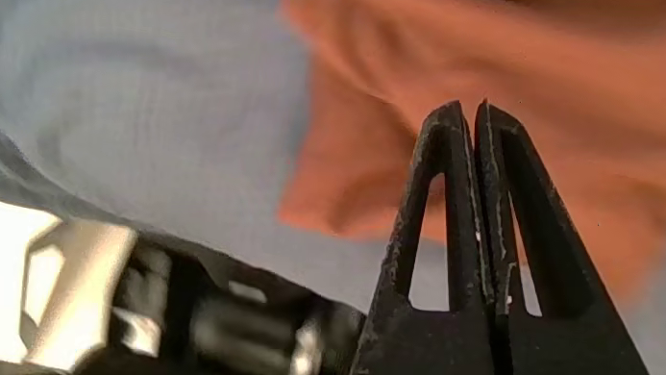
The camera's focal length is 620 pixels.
The camera sees the spot at column 167, row 114 at a depth of 30.4 cm.
In this image, the depth of the spot at column 179, row 10 is roughly 27.9 cm.
The spot at column 84, row 36 lies at roughly 29.9 cm from the camera.
The depth of the spot at column 593, row 187 is 23.2 cm.
